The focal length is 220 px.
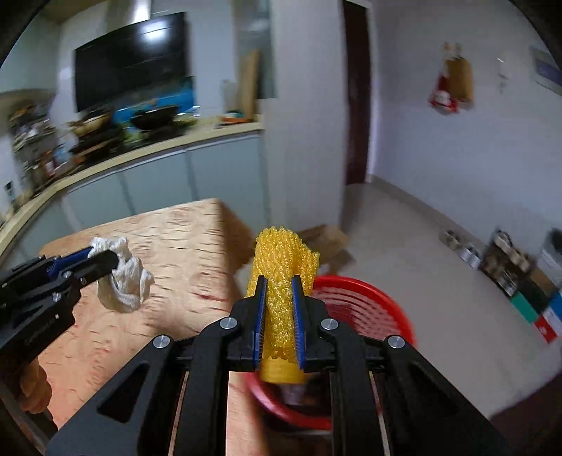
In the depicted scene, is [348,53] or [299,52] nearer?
[299,52]

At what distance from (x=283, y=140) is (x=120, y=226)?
663 millimetres

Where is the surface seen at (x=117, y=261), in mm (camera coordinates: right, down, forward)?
(-122, 23, 128)

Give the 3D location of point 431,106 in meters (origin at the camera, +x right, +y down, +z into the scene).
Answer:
(1.246, -1.014, 1.221)

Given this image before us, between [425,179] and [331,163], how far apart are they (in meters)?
1.239

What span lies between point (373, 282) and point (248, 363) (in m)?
1.198

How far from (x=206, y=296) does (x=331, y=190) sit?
2.918ft

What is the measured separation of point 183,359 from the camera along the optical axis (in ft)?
0.202

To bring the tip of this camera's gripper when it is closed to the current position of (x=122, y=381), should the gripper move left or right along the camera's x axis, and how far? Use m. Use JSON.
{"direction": "left", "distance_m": 0.050}

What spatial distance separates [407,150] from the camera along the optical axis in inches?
65.11

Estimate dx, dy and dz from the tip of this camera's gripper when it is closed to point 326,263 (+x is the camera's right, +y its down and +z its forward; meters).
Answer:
(0.235, 0.130, 0.937)

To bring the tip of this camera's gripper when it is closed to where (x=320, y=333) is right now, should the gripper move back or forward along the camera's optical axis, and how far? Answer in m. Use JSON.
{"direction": "back", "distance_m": 0.057}

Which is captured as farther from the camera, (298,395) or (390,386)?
(298,395)

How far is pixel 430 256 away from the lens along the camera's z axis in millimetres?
1210

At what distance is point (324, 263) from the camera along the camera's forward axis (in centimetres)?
106.0

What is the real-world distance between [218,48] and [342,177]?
1250mm

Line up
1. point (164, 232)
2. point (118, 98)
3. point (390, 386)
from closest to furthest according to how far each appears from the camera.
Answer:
1. point (390, 386)
2. point (164, 232)
3. point (118, 98)

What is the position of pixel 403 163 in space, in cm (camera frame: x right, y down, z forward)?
(118.8, -64.3, 176.3)

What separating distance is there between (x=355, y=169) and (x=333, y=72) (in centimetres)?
154.6

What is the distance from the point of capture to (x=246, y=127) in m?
0.975

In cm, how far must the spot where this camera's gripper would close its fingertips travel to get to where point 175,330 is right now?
18.2

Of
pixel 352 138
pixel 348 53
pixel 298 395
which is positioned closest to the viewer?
pixel 298 395

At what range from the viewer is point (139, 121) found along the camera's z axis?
0.862 metres

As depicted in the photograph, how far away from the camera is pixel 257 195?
1204mm

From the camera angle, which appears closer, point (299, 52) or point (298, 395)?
point (298, 395)

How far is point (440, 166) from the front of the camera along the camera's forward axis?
137.4 centimetres

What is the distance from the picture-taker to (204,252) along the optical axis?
1.144 feet
